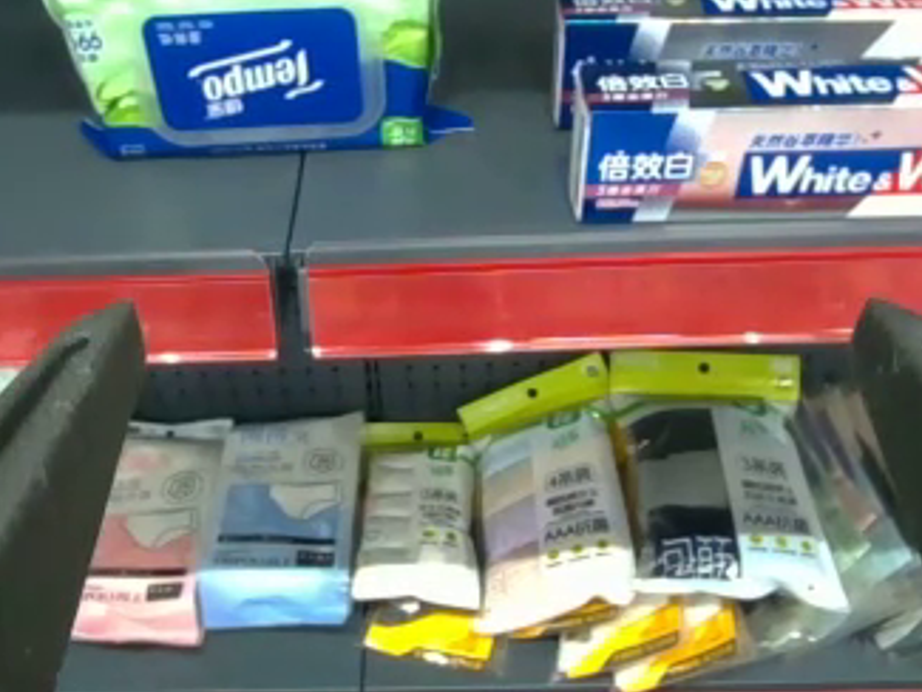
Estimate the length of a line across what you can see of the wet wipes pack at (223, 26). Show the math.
True size ≈ 16.4 cm
Endpoints: (63, 31), (438, 21)
Size in the image = √((438 − 63)² + (31 − 21)²) = 375 px
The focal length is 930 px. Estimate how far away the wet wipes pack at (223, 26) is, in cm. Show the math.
Depth = focal length × true size ÷ size in the image = 930 × 16.4 ÷ 375 = 40.7 cm
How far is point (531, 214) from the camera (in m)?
0.398
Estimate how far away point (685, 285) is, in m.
0.380
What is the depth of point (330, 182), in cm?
43.1
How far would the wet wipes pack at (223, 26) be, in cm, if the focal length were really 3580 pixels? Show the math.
Depth = focal length × true size ÷ size in the image = 3580 × 16.4 ÷ 375 = 156.6 cm
